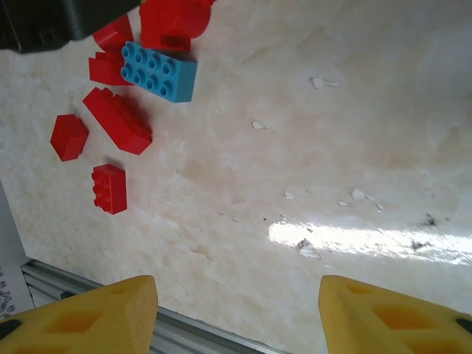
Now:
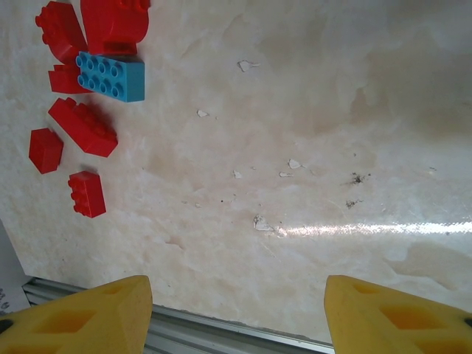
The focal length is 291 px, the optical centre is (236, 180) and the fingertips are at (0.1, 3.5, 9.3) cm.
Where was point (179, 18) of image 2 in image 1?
[247, 20]
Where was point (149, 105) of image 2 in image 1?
[195, 107]
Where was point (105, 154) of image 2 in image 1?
[138, 151]
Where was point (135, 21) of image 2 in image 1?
[196, 15]
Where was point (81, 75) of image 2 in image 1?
[125, 67]
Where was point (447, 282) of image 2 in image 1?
out of view
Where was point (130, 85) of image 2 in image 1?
[181, 85]
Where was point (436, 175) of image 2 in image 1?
out of view
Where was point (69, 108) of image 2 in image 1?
[106, 99]
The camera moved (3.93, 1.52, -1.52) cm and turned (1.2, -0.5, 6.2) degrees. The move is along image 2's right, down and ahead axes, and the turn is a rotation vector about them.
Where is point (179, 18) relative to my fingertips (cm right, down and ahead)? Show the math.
Match in image 1: (247, 20)
Lens distortion: small
Corrected for the turn = (247, 20) rotated by (-1.2, 0.5, -6.2) degrees = (233, 27)
Parallax in x = 233 - 179 = 54 px
Pixels from centre = 233 - 236 = -3 px
Depth = (focal length · move right - pixels from centre · move ahead) / parallax = (291 · 3.93 - (-3) · (-1.52)) / 54 = (1143.63 - 4.56) / 54 = 1139.07 / 54 = 21.1 cm
Right of the camera ≈ -4.2 cm
Down from the camera ≈ -11.9 cm
Offset = (right, down, depth) - fingertips = (-4.2, -11.9, 21.1) - (0.1, 3.5, 9.3) = (-4.3, -15.4, 11.8) cm
Would the fingertips close on that exact spot? no
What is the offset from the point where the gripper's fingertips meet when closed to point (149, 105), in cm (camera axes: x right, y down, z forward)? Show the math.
Match in image 1: (195, 107)
Lens distortion: small
Corrected for the turn = (195, 107) rotated by (-1.2, 0.5, -6.2) degrees = (191, 118)
Parallax in x = 191 - 149 = 42 px
Pixels from centre = 191 - 236 = -45 px
Depth = (focal length · move right - pixels from centre · move ahead) / parallax = (291 · 3.93 - (-45) · (-1.52)) / 42 = (1143.63 - 68.4) / 42 = 1075.23 / 42 = 25.6 cm
Right of the camera = (x - centre x) · depth / focal length = (149 - 236) · 25.6 / 291 = -7.7 cm
Down from the camera = (y - centre y) · depth / focal length = (105 - 180) · 25.6 / 291 = -6.6 cm
Offset = (right, down, depth) - fingertips = (-7.7, -6.6, 25.6) - (0.1, 3.5, 9.3) = (-7.8, -10.1, 16.3) cm
Would the fingertips close on that exact spot? no
